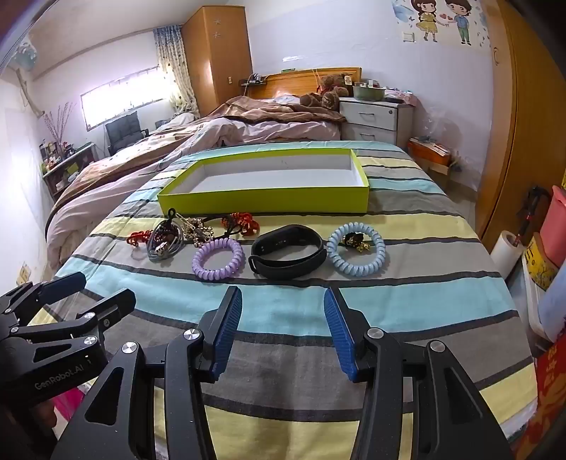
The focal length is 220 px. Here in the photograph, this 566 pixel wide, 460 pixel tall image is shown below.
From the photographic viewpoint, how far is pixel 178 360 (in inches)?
2.40

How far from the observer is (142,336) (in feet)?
0.452

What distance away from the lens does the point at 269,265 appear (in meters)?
0.175

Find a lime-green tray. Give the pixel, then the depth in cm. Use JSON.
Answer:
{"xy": [264, 202], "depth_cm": 24.8}

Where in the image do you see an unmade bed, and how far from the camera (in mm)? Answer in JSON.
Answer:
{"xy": [226, 134], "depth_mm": 885}

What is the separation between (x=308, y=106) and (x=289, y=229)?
1453mm

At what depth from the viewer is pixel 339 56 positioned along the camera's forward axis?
4.438ft

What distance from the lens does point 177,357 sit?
0.062 m

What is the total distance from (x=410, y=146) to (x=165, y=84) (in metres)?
3.011

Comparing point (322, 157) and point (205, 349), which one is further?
point (322, 157)

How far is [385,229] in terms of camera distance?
0.214 meters

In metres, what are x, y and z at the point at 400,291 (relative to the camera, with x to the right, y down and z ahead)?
(0.095, 0.043, 0.152)

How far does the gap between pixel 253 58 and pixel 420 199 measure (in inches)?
110.94

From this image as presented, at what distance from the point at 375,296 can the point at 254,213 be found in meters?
0.171

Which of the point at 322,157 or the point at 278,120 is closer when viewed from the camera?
the point at 322,157

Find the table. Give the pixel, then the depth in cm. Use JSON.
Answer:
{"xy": [401, 306], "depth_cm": 14.1}

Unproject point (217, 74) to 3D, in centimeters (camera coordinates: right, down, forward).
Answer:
(-72.9, -184.7, 188.6)

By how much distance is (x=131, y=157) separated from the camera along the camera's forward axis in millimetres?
1065

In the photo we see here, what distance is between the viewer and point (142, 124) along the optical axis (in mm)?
2156

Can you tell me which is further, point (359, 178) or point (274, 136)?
point (274, 136)
